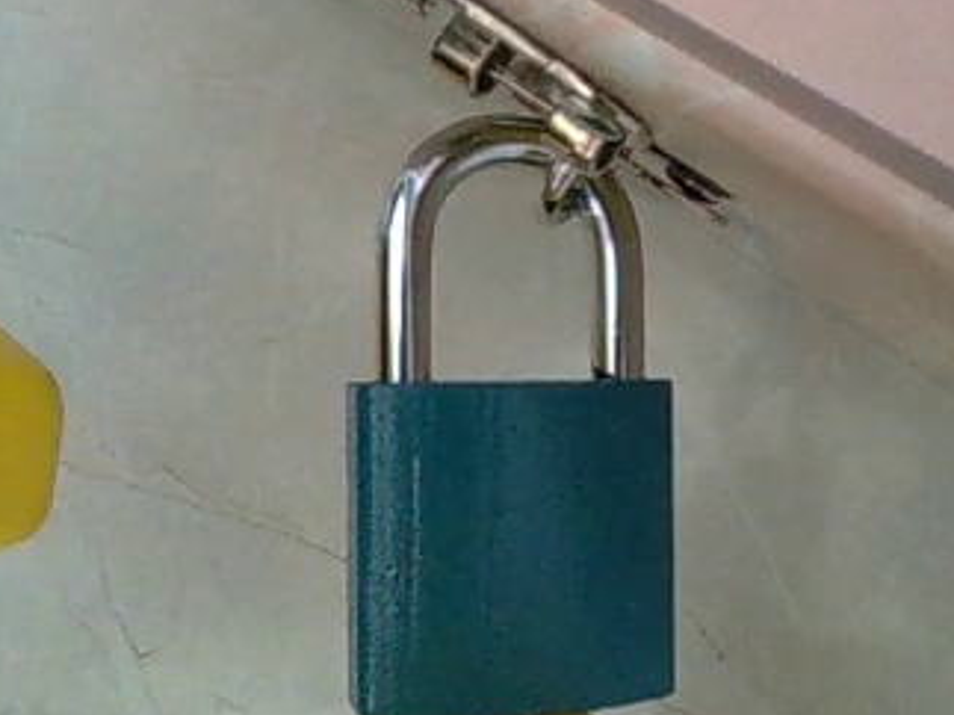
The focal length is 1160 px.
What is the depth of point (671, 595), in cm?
9.0
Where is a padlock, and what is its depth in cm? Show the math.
Location: (509, 503)
Opposite edges: (349, 421), (671, 416)
Apparent size = sqrt((671 - 349)^2 + (421 - 416)^2) = 322 px
Physical size ≈ 2.4 cm
Depth = focal length * physical size / apparent size = 1160 * 2.4 / 322 = 8.6 cm
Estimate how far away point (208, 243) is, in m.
0.172
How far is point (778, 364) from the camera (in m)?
0.137
